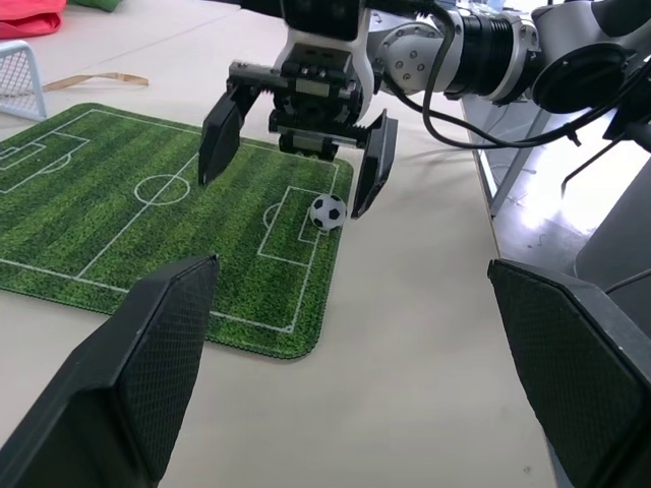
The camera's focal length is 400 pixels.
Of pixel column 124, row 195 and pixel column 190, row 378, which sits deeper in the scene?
Pixel column 124, row 195.
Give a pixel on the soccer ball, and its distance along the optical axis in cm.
column 328, row 210, 25 cm
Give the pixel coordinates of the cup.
I don't see any cup in this image.
